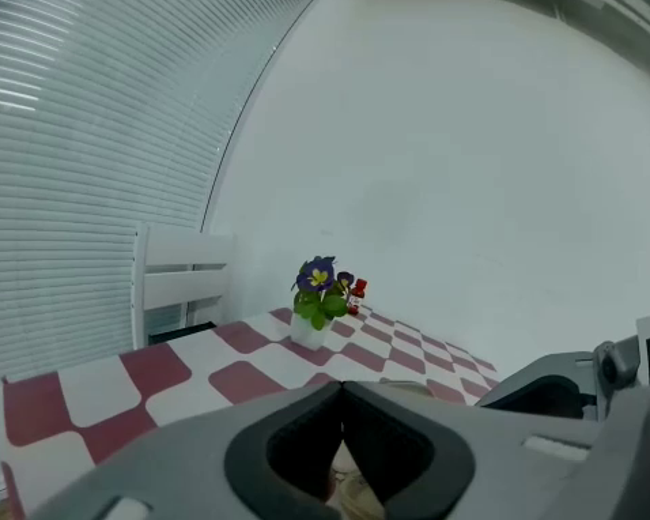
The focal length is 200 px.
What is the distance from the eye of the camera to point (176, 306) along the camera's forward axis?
2.119 feet

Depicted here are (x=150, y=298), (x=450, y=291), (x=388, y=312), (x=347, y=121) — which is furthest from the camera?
(x=347, y=121)

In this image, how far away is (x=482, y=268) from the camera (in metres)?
0.55

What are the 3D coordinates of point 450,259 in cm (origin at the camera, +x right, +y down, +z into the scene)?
(40.5, -0.9, 59.6)

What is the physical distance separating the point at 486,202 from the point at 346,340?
2.040ft

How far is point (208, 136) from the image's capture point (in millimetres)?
565

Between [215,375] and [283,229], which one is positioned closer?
[215,375]

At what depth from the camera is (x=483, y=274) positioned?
0.55 m

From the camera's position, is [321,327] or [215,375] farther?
[321,327]

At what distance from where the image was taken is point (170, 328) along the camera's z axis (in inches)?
25.15

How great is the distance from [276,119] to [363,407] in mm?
1020

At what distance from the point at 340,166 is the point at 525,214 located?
0.67 meters

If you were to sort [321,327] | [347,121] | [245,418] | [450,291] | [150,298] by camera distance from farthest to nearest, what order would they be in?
[347,121] → [450,291] → [150,298] → [321,327] → [245,418]

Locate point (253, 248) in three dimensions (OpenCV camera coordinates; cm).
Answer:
(-31.2, -5.4, 88.5)

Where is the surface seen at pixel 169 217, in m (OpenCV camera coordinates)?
(-0.469, -0.138, 0.547)

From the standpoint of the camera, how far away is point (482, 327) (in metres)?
0.54

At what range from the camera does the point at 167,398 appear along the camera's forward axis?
0.15 m

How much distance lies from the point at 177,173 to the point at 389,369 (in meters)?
0.74

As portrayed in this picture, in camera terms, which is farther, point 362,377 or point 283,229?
point 283,229

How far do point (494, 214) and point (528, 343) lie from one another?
0.46 metres

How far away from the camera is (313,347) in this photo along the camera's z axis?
328 mm

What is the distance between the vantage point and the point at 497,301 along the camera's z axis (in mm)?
526

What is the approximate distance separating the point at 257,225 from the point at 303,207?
0.23 m
